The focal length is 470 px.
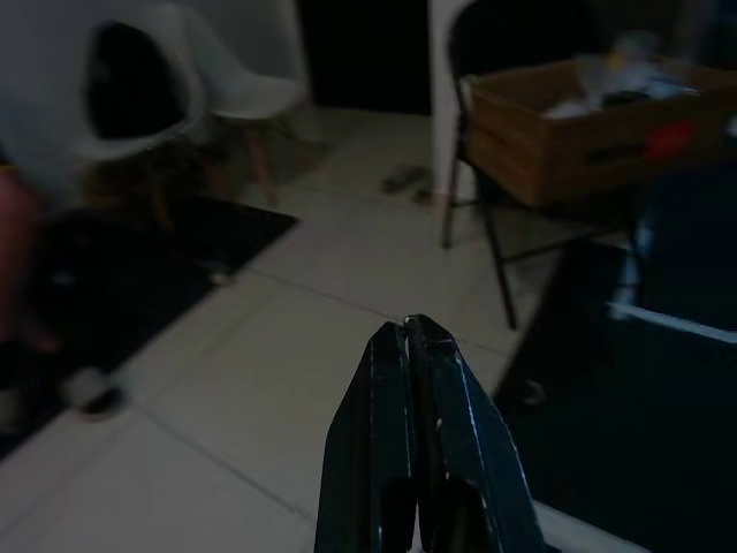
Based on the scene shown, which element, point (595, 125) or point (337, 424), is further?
point (595, 125)

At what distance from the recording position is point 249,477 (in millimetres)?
961

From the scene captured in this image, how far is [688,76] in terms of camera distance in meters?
0.994

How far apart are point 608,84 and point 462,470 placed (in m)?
1.149

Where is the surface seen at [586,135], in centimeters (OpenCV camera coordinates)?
(39.6, -25.5, 86.7)

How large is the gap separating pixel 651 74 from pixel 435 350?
1156mm

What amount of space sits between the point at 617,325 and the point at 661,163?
0.401 meters

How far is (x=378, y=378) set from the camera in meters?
0.080

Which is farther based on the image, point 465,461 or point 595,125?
point 595,125

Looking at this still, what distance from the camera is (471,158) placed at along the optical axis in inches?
43.88

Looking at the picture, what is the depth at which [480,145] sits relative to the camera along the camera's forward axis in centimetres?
105.6

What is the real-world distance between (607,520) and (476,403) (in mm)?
923

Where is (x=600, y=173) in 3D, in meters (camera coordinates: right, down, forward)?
(0.448, -0.197, 0.921)

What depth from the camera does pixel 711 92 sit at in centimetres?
88.7

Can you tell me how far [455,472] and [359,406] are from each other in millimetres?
19

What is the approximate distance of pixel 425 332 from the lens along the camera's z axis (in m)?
0.091

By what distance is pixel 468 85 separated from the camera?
106.6cm

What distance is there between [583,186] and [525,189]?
0.370 feet

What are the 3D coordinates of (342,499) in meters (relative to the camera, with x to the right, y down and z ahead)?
(-0.004, 0.031, 0.064)

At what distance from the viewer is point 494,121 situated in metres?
0.978
